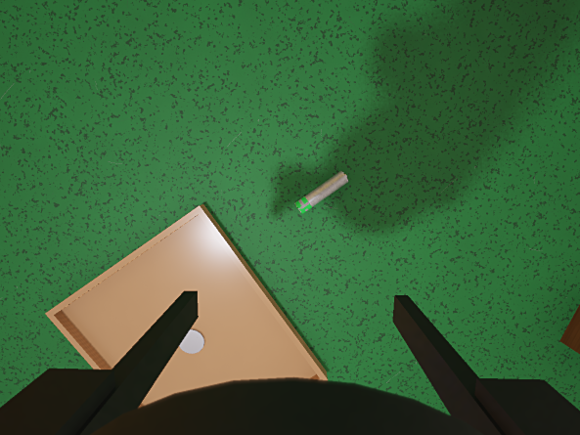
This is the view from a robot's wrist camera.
The gap from the gripper tips to the tray at (x=224, y=306) is around 14.1 centimeters.
Compared with the jaws, the coin at (x=193, y=342) is off to the left.
To aim the arm at the battery at (x=322, y=192), jog it 2.0 centimeters right and 4.1 centimeters up.
The forward offset of the coin at (x=193, y=342) from the gripper's fingertips along the gripper's pointing direction is 11.2 centimeters.
Distance from the fingertips to the point at (x=525, y=282): 23.1 centimeters.
